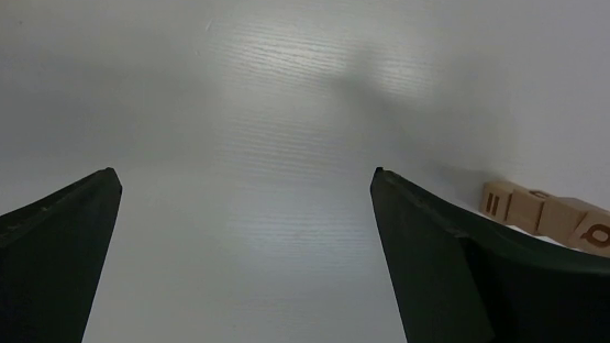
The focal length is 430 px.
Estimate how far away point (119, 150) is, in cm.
31.2
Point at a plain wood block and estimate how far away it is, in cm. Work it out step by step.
Position in the image: (496, 190)
Edge pixels: (484, 188), (509, 204)
Apparent size = sqrt((509 - 484)^2 + (204 - 188)^2) = 30 px
Real size ≈ 2.5 cm
Depth = focal length * real size / apparent size = 430 * 2.5 / 30 = 35.8 cm
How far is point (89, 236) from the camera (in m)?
0.122
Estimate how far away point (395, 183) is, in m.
0.125
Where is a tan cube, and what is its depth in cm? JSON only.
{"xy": [562, 212], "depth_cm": 32.1}
